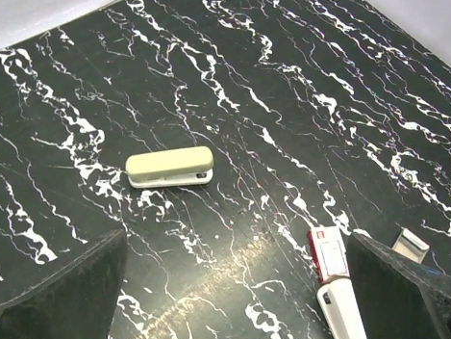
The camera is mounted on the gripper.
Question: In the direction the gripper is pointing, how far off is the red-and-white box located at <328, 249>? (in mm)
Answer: 167 mm

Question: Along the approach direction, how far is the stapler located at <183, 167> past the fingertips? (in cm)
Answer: 23.1 cm

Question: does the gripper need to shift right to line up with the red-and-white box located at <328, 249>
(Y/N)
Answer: Y

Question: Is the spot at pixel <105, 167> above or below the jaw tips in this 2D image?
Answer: above

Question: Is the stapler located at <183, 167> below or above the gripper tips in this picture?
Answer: above

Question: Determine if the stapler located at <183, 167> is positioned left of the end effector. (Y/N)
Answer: Y

